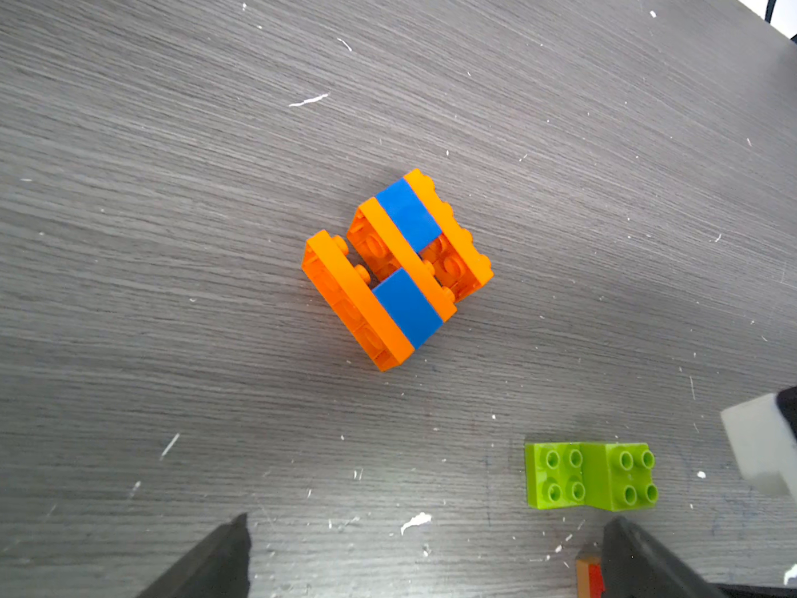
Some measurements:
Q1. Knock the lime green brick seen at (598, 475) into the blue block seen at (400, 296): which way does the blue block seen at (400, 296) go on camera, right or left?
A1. Left

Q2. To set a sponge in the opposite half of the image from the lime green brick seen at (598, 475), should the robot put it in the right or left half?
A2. Left

